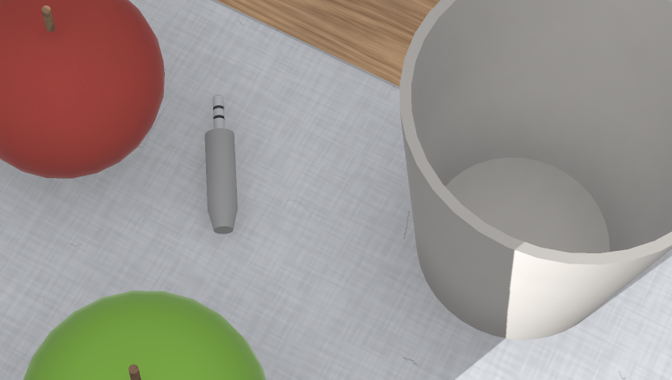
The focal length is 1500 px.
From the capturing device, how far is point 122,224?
18.50 inches

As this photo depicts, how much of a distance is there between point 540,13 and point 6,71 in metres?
0.153

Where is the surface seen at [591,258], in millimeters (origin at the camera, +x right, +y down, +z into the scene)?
(63, 17, 370)

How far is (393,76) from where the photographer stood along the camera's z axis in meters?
1.221

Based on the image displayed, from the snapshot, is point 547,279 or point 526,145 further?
point 526,145

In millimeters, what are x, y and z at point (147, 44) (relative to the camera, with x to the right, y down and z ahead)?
(-56, -43, 447)

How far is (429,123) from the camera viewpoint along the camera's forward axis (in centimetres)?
43.2

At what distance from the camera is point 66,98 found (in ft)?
1.410

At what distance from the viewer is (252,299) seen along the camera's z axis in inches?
18.16

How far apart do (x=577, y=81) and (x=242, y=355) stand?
131 mm

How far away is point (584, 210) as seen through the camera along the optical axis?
0.475m

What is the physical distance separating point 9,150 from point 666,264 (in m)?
0.206

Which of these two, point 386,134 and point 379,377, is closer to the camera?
point 379,377

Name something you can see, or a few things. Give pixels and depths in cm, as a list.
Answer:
- cup (538, 155): 48.0 cm

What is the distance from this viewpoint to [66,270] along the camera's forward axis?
1.517 ft

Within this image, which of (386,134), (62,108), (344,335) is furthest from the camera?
(386,134)

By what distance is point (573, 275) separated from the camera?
0.381 m

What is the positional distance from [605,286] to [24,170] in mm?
178
